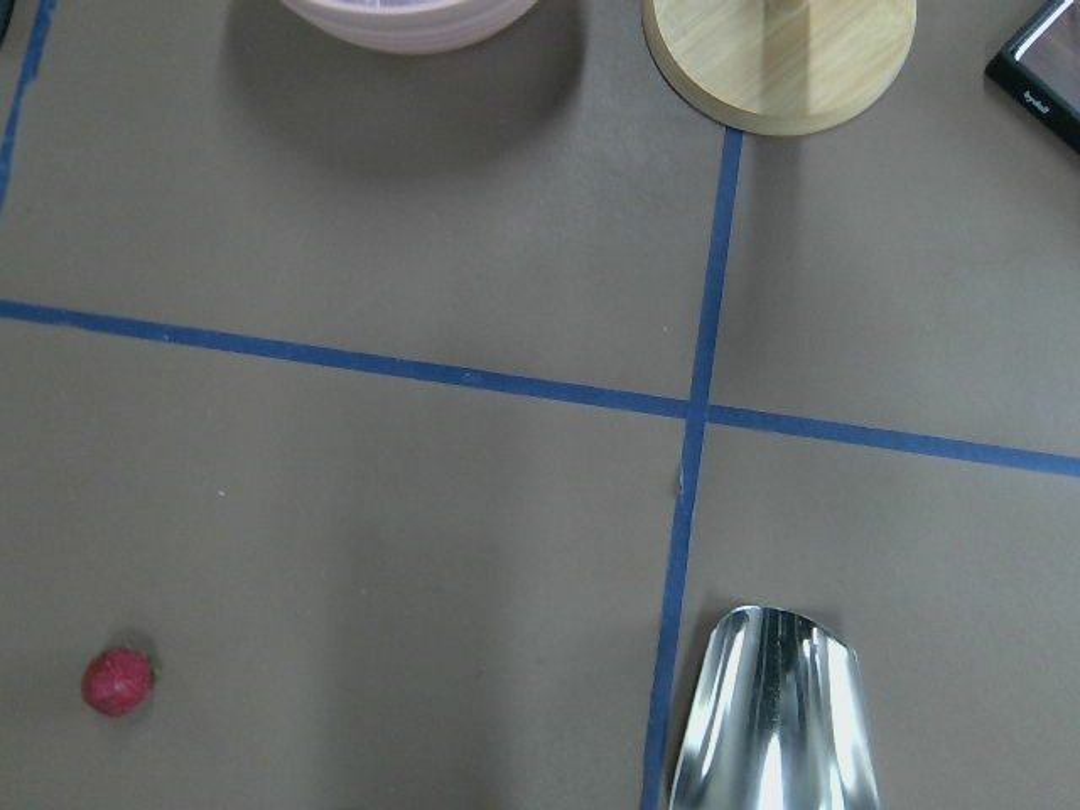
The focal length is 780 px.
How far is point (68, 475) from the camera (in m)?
0.412
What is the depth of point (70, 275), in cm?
42.6
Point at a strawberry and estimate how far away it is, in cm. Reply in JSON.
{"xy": [118, 680], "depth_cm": 37.4}
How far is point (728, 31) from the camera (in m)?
0.422
